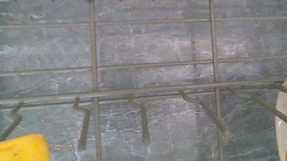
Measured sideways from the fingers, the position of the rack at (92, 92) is 7.5 cm left.
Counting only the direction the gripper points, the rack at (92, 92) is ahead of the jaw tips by 14.0 cm.
